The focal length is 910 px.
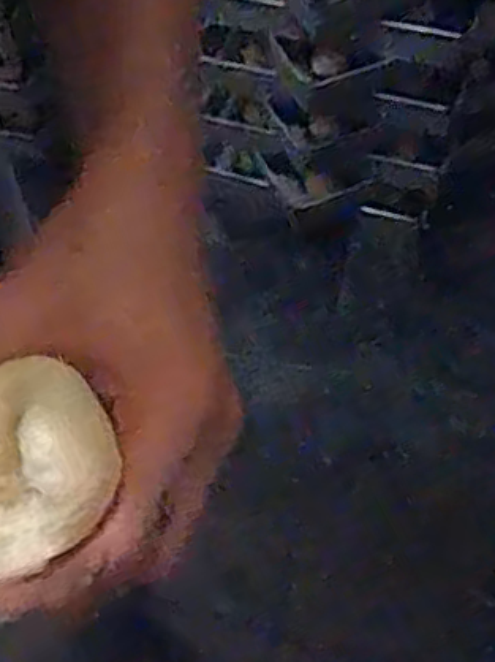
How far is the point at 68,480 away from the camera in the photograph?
0.838ft

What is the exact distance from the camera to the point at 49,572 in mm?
265

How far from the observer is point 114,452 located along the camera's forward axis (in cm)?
26.8

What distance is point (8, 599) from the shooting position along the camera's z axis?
27.0cm
